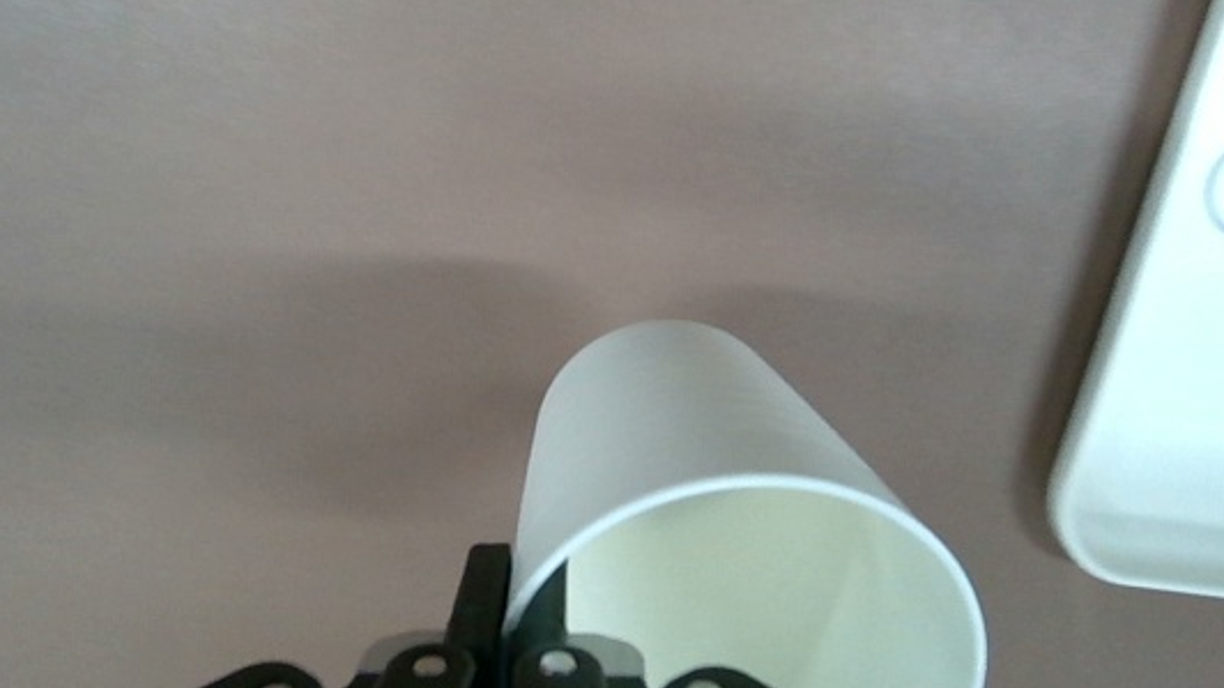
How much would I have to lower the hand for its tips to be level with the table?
about 0.113 m
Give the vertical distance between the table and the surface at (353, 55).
about 0.000 m
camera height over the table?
about 0.257 m
